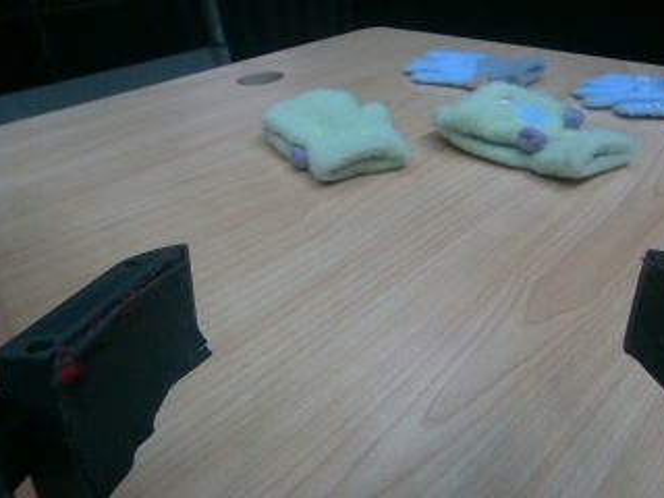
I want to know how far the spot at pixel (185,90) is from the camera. I'd say 47.7 cm.
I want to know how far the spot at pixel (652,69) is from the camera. I'd say 39.5 cm.
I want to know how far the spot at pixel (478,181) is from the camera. I'd say 26.0 cm.
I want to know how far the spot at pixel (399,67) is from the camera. I'd say 47.0 cm.
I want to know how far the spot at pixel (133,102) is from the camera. I'd say 45.8 cm.
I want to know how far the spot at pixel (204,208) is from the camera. I'd say 26.9 cm.
